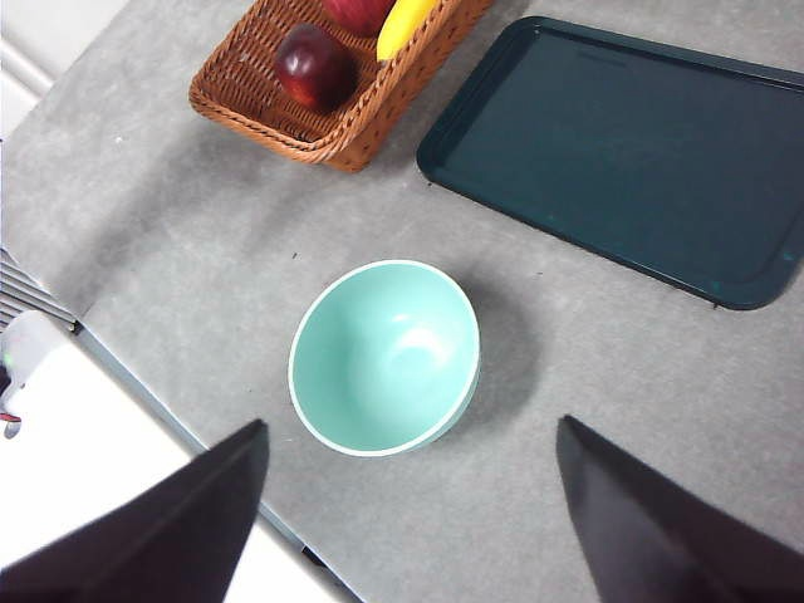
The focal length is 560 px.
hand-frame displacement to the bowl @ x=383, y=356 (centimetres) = left: 2, down: 10 and forward: 24
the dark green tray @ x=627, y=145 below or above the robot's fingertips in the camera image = above
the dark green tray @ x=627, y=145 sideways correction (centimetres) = right: 15
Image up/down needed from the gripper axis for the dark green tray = up
